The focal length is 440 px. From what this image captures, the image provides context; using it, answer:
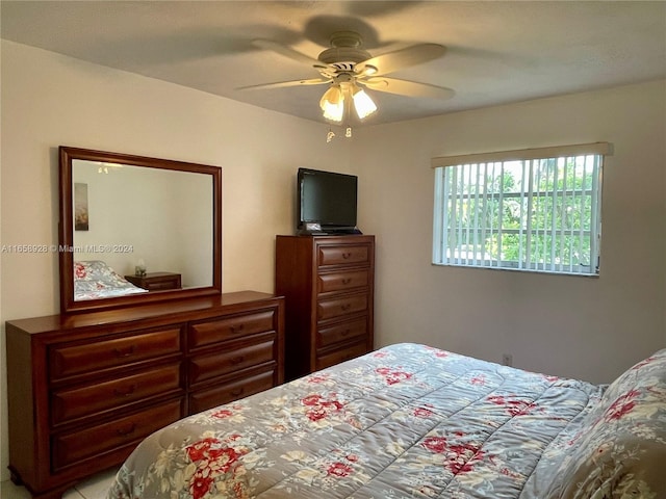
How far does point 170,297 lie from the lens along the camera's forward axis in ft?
10.2

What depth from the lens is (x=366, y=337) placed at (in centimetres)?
430

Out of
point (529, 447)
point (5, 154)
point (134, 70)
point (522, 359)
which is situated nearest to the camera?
point (529, 447)

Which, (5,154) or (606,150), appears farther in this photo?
(606,150)

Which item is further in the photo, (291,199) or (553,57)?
(291,199)

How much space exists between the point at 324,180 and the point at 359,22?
1975 millimetres

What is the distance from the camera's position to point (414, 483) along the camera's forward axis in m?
1.29

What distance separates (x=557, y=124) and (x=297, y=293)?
8.03 feet

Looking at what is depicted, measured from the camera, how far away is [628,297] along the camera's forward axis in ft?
10.0

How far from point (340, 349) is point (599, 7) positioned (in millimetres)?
3062

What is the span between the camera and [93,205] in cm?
271

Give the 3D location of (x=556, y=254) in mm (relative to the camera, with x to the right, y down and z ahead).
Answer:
(1726, 36, 3377)

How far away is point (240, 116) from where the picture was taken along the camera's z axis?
140 inches

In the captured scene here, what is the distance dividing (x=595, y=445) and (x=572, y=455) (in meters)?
0.12

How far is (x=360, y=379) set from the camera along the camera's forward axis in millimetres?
2160

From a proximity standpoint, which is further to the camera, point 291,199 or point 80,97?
point 291,199

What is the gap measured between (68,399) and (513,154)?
343cm

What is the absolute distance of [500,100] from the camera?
3.41 meters

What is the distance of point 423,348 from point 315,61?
177 cm

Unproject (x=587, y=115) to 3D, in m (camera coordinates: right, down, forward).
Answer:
(1.85, -0.97, 3.18)

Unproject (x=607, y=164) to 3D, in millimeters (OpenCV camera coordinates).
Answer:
(1951, -603, 3107)

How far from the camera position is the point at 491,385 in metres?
2.12

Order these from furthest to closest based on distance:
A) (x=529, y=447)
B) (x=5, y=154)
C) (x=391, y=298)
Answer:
1. (x=391, y=298)
2. (x=5, y=154)
3. (x=529, y=447)
